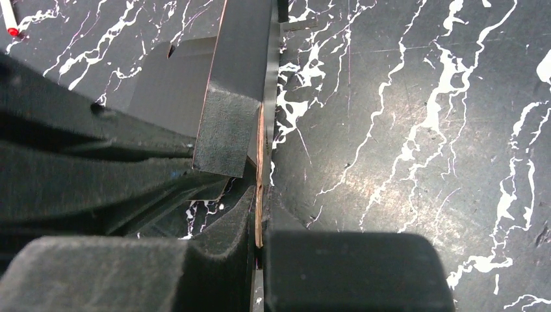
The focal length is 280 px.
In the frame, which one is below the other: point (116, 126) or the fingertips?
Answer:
The fingertips appear below point (116, 126) in the frame.
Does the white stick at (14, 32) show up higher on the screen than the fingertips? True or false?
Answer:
True.
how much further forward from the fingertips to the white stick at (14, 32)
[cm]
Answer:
I'd say 25.2 cm.
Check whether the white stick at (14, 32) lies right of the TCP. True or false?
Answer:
False
